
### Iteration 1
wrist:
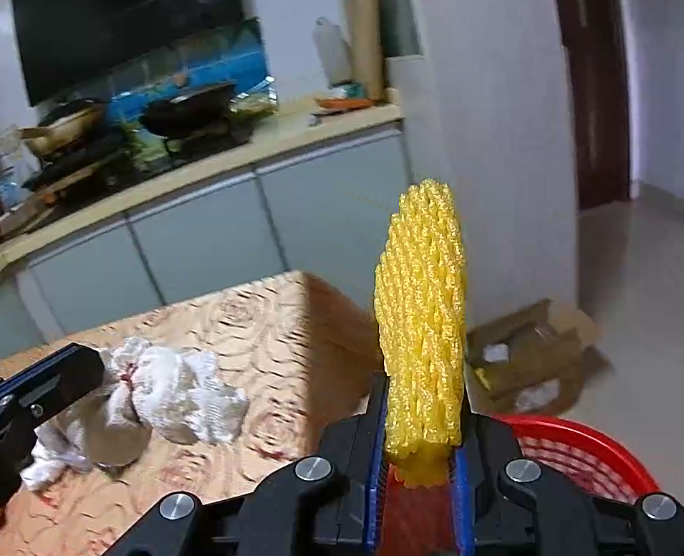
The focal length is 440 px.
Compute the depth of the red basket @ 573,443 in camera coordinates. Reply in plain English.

26.7cm or so.

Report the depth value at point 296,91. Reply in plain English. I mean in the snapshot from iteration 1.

Estimated at 148.6cm.


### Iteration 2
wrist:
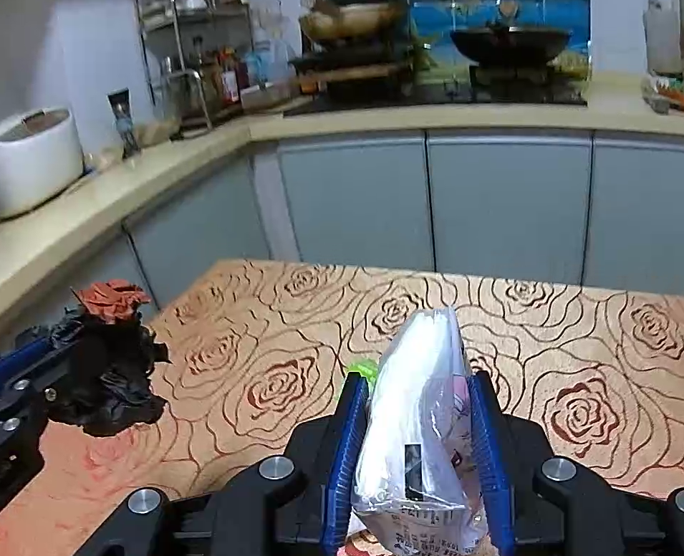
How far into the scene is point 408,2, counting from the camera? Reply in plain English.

Estimated at 121.4cm.

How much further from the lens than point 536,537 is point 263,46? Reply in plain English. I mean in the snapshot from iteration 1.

Something like 133.6cm.

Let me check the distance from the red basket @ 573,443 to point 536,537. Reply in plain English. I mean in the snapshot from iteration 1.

My estimate is 25.9cm.

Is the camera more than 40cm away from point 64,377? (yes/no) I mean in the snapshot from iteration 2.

No

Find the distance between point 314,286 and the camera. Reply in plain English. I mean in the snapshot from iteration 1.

About 58.4cm from the camera.

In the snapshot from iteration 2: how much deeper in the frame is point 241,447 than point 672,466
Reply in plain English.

Estimated 10.9cm.

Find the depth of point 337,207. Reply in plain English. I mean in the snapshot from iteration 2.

Close to 106.2cm.

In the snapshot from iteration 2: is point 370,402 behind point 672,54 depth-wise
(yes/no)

No

